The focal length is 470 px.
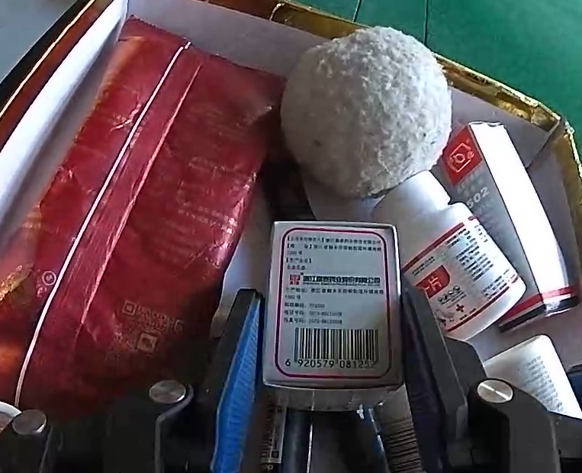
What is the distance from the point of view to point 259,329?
114 millimetres

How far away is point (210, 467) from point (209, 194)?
96 mm

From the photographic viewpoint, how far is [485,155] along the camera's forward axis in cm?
18.7

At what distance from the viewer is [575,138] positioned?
0.27 m

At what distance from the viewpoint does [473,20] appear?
0.992 feet

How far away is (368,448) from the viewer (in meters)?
0.13

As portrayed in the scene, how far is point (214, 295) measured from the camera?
0.14 metres

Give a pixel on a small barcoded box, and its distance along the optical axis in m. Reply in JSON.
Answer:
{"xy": [334, 307], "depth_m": 0.112}

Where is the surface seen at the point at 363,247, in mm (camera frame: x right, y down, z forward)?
(19, 3, 120)

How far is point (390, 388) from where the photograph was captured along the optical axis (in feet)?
0.35

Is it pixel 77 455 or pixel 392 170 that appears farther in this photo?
pixel 392 170

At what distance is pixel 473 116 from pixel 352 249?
122mm

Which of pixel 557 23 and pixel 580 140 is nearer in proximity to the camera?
pixel 580 140

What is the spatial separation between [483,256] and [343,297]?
66 millimetres

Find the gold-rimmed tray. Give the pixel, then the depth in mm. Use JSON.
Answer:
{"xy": [580, 195], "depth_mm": 181}

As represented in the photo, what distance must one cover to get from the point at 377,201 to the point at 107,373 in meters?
0.11

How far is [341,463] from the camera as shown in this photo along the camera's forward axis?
0.14 metres

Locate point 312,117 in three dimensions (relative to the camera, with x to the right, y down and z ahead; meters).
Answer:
(0.007, -0.040, 0.155)

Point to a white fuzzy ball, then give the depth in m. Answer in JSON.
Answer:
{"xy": [367, 111], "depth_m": 0.146}

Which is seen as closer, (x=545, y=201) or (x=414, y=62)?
(x=414, y=62)

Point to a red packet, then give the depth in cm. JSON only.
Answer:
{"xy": [142, 218], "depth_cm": 13.8}
